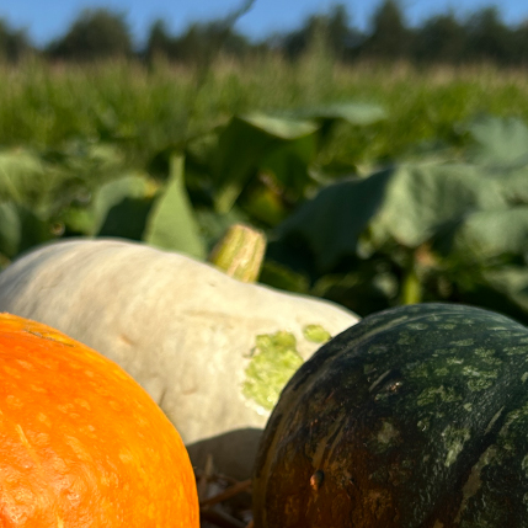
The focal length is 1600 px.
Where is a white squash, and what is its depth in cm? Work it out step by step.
Position in the image: (175, 331)
Edge pixels: (12, 265), (286, 379)
Apparent size = sqrt((286 - 12)**2 + (379 - 265)**2) = 297 px
Actual size ~ 13.3 cm
Depth = focal length * actual size / apparent size = 1600 * 13.3 / 297 = 71.6 cm
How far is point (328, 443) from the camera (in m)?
0.59
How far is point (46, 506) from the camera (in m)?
0.52
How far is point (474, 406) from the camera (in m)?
0.57
